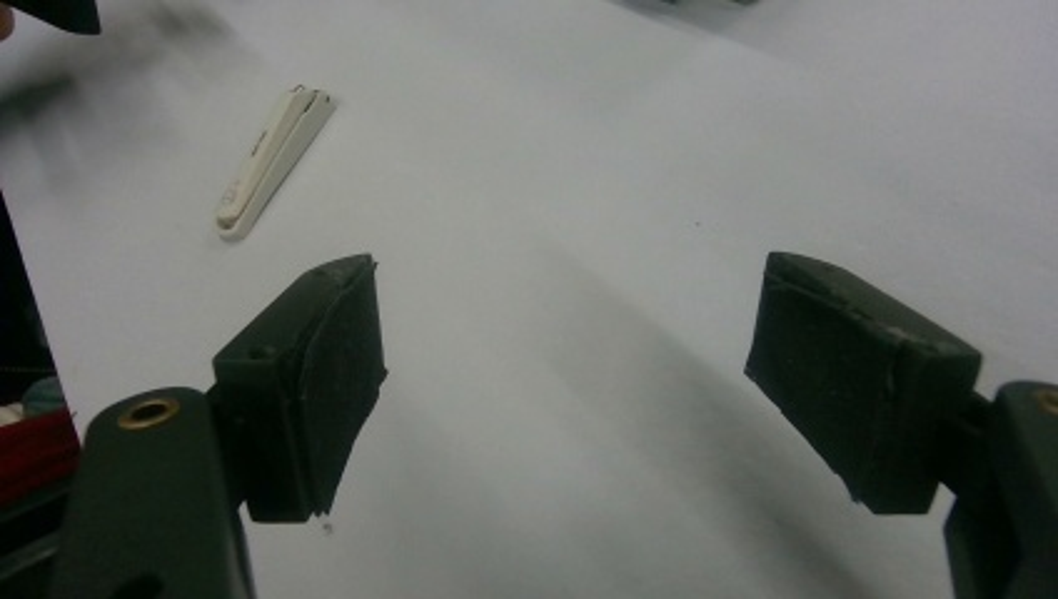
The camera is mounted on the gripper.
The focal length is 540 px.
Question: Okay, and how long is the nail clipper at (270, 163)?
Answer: 7.1 cm.

